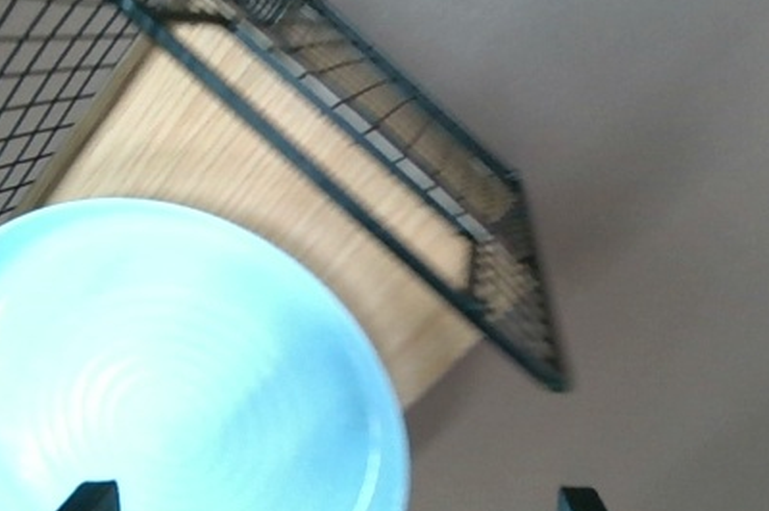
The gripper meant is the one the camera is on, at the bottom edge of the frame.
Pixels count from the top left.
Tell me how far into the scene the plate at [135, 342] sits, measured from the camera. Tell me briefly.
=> About 258 mm.
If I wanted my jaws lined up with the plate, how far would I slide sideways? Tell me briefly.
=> 78 mm to the left, more or less.
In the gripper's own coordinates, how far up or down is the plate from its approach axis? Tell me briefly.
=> 11 mm up in the tool frame.
